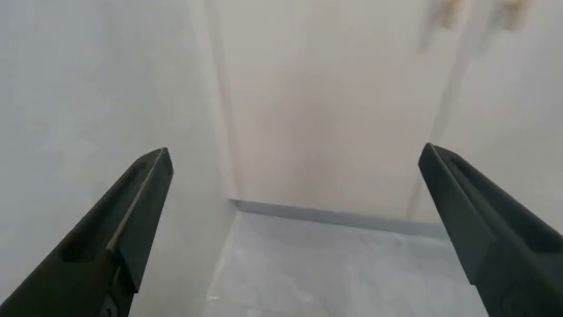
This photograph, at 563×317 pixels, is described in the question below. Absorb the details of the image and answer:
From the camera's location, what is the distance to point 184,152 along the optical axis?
60.4 centimetres

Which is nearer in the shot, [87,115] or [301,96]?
[87,115]

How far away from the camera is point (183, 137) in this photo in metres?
0.595

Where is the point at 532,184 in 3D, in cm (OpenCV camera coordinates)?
(50.6, 5.2, 68.5)

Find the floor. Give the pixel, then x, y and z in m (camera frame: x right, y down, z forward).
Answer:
[336,298], at (0.126, 0.327, 0.769)

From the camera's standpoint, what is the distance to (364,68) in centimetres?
58.9

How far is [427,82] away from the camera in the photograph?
0.586 m

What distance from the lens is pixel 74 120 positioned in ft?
1.165

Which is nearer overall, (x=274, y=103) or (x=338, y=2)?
(x=338, y=2)

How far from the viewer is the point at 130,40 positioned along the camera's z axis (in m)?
0.431

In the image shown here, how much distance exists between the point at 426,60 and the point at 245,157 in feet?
1.325

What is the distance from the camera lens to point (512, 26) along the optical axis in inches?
20.15

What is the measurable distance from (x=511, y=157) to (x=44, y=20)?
75.6cm

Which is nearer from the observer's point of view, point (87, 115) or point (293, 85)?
point (87, 115)

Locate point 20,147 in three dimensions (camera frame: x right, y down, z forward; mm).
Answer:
(-237, -10, 296)

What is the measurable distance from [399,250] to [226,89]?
589mm

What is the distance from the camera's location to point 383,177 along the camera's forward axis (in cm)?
73.5

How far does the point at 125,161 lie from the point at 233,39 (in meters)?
0.287
